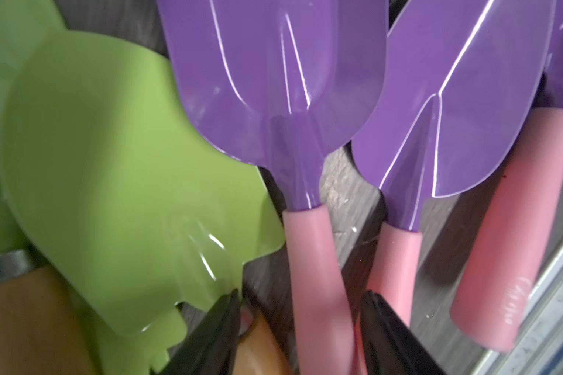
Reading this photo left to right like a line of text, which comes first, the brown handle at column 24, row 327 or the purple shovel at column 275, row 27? the brown handle
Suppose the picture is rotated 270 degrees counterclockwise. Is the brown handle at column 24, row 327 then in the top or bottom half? top
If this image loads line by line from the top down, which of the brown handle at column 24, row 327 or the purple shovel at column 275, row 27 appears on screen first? the purple shovel
